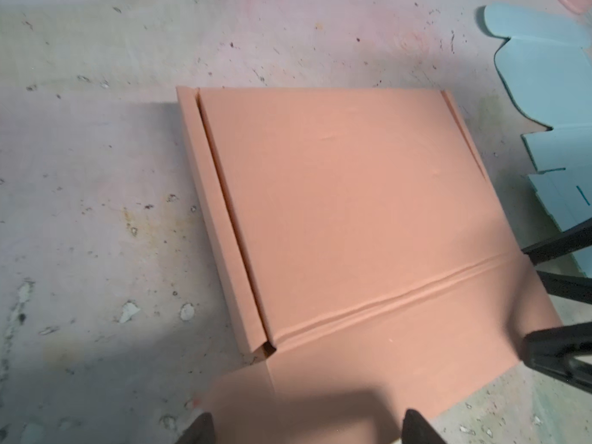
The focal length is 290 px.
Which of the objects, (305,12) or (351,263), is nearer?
(351,263)

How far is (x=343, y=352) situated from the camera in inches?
3.87

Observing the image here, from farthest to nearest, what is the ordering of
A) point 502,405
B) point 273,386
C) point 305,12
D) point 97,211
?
point 305,12, point 502,405, point 97,211, point 273,386

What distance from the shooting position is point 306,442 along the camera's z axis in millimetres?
83

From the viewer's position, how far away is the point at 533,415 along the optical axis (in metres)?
0.170

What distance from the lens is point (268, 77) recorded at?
198mm

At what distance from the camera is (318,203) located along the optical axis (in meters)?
0.123

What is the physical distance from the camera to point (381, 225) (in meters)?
0.128

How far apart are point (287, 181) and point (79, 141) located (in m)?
0.103

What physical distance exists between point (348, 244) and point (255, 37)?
158 mm

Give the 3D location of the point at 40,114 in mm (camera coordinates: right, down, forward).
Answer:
(-118, -46, 145)

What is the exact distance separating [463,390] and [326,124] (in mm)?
123

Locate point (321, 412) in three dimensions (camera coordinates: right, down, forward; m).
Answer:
(0.008, 0.058, 0.088)

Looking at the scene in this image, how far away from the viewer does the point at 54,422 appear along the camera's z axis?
0.338ft

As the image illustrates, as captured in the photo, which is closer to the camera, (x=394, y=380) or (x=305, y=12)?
(x=394, y=380)

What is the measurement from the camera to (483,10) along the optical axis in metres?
0.332

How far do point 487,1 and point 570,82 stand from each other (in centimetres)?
12.9

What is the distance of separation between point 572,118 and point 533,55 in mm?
77

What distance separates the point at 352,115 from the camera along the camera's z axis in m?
0.151

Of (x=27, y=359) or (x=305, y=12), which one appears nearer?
(x=27, y=359)

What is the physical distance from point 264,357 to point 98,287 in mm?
82

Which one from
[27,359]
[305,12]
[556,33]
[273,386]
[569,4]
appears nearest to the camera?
[273,386]

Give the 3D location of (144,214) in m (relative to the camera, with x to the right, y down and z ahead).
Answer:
(-0.072, -0.002, 0.141)
